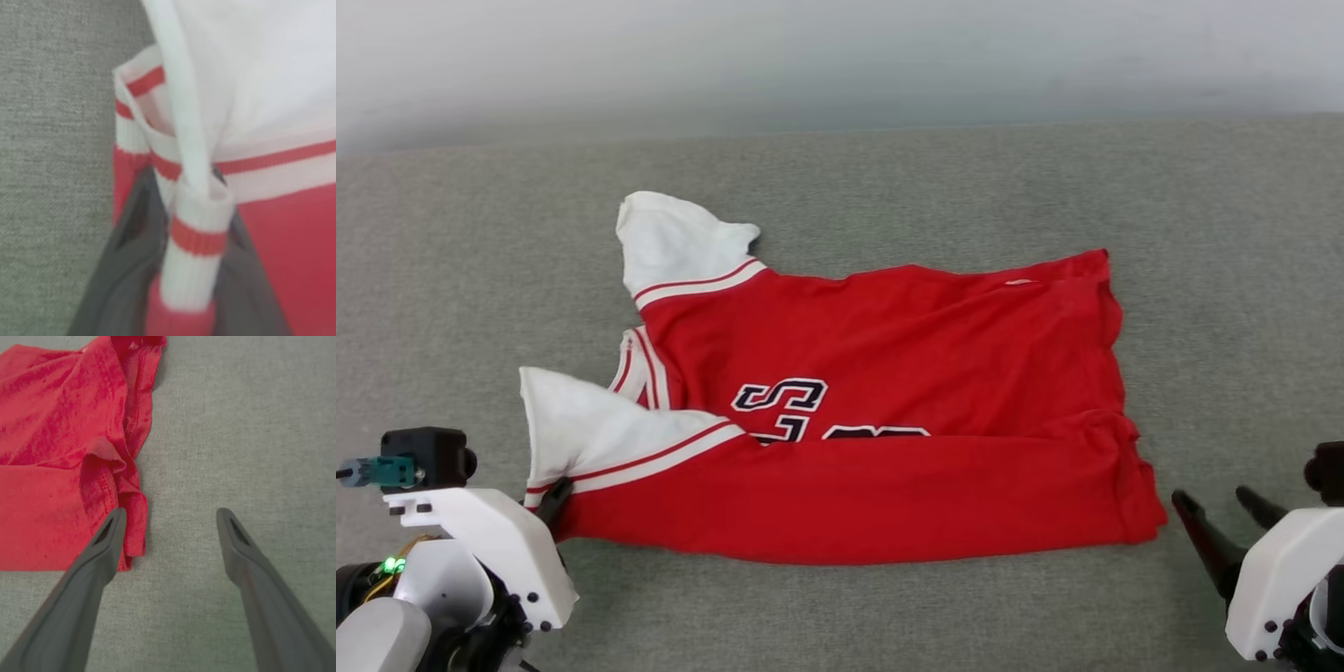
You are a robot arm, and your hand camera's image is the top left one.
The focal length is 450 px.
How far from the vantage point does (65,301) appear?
13.4 cm

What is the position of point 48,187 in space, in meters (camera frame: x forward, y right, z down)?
(0.139, -0.036, 0.006)

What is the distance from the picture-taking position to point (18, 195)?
137 millimetres

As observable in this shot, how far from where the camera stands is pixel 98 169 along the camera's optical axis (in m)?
0.142

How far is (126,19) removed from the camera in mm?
155

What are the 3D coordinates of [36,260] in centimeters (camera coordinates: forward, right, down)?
(13.4, -3.8, 2.7)

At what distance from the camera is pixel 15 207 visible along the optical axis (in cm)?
13.6

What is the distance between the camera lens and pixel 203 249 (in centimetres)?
7.0

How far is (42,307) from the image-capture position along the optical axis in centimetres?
13.3

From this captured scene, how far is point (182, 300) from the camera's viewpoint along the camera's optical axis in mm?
69

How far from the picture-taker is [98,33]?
0.501 feet
